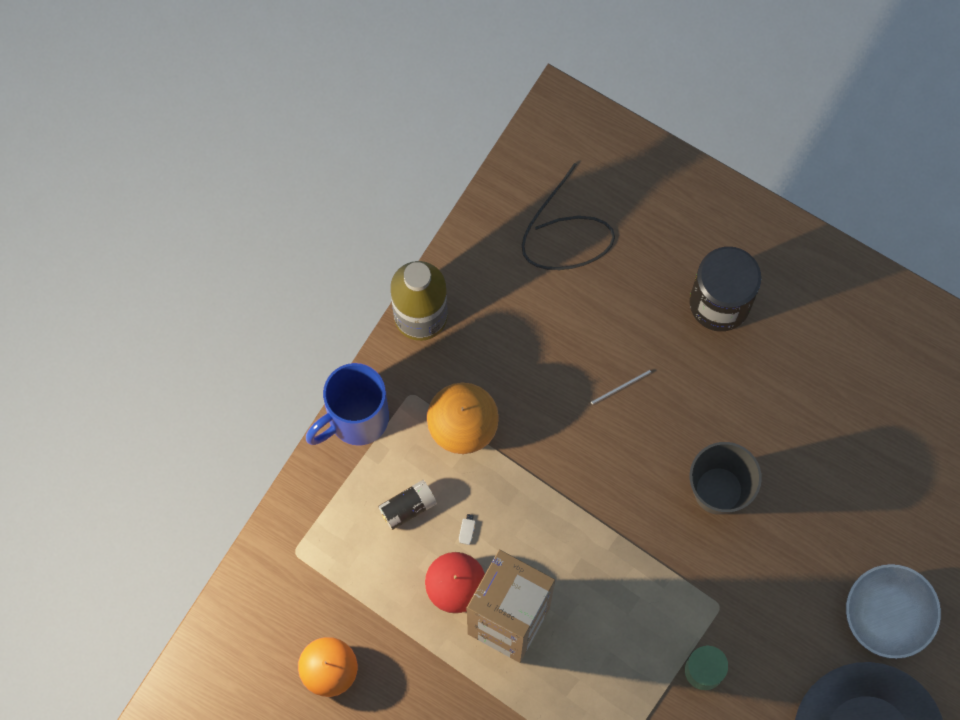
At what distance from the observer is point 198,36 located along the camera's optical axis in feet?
11.246

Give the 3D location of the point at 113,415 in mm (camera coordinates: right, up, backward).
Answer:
(-537, -81, -3270)

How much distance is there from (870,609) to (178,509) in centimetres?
110.4

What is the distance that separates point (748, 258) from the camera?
258.4cm

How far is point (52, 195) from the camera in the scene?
3360 millimetres

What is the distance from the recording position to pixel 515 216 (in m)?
2.714

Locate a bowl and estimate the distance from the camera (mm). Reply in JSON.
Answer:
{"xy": [893, 611], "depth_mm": 2583}

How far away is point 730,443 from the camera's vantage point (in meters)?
2.561

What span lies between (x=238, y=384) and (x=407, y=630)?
80.4 cm

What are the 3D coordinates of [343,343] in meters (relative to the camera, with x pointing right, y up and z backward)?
(-0.202, 0.024, -3.299)

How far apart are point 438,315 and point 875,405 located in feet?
1.744

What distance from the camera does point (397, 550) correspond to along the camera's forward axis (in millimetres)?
2603

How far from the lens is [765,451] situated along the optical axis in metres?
2.637

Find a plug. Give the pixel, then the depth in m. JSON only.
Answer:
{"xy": [467, 530], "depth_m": 2.603}

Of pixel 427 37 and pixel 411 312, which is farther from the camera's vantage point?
pixel 427 37

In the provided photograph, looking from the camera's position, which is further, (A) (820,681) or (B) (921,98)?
(B) (921,98)

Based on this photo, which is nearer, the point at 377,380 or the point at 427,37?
the point at 377,380

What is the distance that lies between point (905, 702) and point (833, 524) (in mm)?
221

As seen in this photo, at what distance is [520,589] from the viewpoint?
7.841ft
